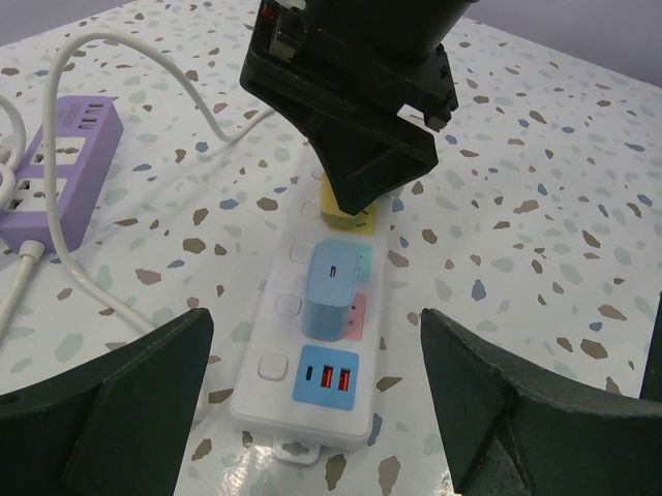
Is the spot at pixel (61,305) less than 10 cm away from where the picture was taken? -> No
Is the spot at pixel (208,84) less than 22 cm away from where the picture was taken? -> No
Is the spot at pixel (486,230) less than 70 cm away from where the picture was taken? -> Yes
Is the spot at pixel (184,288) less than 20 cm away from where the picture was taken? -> No
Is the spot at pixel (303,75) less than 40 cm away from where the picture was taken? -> Yes
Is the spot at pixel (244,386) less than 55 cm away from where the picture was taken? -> Yes
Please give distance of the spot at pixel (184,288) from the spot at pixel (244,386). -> 10.3 cm
